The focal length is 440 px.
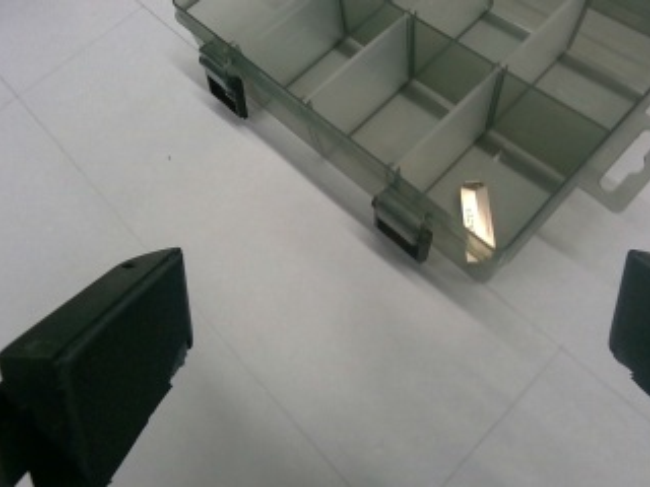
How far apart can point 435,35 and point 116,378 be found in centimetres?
17.7

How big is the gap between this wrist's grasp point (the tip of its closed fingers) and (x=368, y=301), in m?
0.08

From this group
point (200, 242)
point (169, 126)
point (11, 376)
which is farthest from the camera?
point (169, 126)

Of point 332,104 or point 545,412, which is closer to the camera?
point 545,412

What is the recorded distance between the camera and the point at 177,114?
243mm

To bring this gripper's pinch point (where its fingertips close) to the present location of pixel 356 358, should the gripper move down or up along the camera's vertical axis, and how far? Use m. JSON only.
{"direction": "down", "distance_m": 0.040}

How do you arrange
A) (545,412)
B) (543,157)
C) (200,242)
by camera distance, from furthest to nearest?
(200,242) → (543,157) → (545,412)

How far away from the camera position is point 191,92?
247mm

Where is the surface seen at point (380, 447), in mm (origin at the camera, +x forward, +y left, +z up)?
(163, -21, -76)

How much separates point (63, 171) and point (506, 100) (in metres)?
0.22

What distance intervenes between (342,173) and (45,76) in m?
0.19

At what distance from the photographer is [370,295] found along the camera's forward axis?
0.19 m

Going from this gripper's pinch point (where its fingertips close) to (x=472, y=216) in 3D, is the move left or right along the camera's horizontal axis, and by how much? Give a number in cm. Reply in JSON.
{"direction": "right", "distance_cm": 4.6}

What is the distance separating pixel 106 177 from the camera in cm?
23.5

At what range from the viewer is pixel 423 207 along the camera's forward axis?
0.510 feet

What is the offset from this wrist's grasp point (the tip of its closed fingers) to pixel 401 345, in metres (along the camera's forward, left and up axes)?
(0.064, -0.013, -0.035)

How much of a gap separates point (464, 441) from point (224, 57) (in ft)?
0.62

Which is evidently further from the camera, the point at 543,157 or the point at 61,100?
the point at 61,100

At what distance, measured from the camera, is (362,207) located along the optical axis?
0.20m

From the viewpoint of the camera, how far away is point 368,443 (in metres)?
0.17

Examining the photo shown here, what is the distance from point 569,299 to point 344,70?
130mm

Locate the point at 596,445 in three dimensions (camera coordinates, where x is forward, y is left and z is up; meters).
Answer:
(0.150, -0.097, -0.072)

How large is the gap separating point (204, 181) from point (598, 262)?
0.18 m

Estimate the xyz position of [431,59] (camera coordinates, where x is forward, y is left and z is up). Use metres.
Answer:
(0.199, -0.049, 0.084)

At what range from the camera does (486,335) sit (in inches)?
6.72

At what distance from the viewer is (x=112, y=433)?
69mm

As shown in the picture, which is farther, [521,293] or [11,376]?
[521,293]
